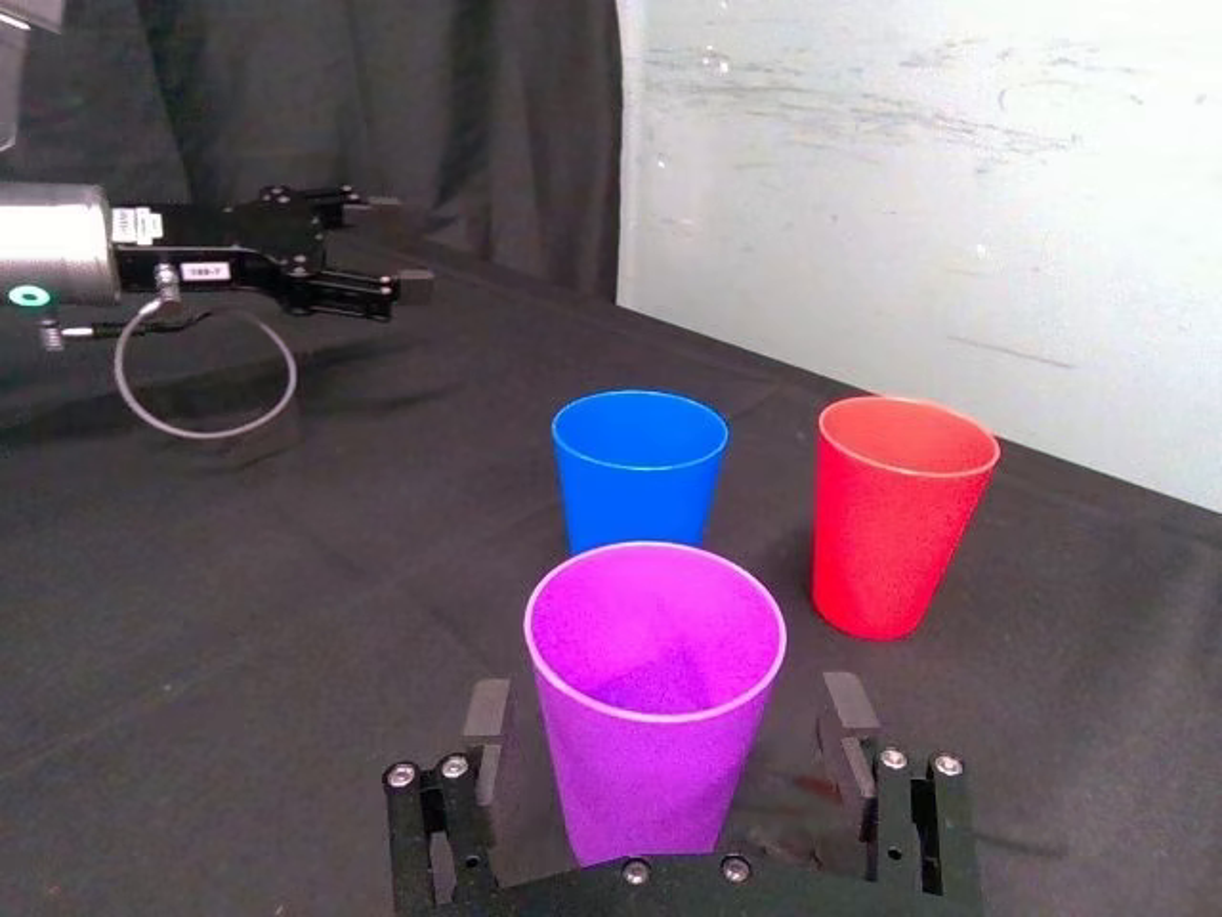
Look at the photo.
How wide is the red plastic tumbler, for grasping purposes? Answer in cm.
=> About 5.4 cm
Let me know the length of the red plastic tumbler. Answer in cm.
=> About 9.4 cm
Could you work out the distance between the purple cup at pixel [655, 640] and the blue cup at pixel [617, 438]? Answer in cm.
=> About 10.7 cm
